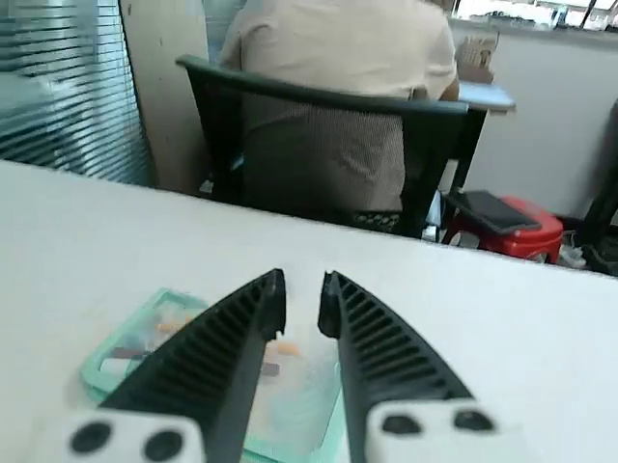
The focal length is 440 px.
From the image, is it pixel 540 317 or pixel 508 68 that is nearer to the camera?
pixel 540 317

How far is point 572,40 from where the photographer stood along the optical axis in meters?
1.76

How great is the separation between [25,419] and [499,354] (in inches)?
16.50

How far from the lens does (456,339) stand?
1.462 ft

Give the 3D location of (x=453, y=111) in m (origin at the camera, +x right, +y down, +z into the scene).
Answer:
(0.244, -0.184, 0.716)

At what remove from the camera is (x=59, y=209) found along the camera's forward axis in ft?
2.03

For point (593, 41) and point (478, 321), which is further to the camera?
point (593, 41)

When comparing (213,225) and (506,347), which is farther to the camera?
(213,225)

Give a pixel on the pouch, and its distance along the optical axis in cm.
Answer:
(304, 406), 35.9 cm

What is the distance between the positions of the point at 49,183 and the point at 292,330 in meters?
0.49

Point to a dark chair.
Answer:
(328, 146)

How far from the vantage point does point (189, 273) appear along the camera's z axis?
1.674 feet

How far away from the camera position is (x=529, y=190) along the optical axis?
2.07 metres

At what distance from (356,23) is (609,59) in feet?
5.10

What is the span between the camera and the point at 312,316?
1.501ft

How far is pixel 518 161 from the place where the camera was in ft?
6.63

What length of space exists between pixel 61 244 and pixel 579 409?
0.58m

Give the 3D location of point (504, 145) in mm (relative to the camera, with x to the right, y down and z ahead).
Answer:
(916, -362, 2006)

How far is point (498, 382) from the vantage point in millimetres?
402
